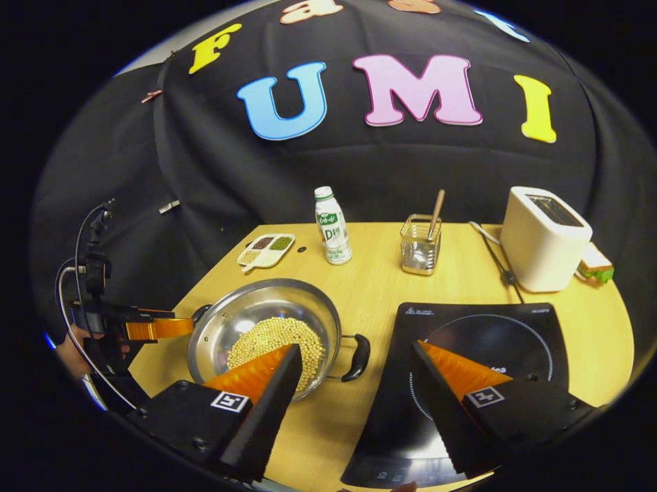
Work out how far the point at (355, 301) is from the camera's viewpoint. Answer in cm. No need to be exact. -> Roughly 42 cm.
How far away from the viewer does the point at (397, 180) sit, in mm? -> 684 mm or so.
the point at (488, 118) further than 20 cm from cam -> Yes
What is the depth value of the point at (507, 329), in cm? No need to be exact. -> 22 cm or so.
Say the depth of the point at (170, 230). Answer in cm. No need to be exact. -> 81 cm, roughly.
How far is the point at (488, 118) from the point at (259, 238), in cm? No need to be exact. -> That's roughly 90 cm.
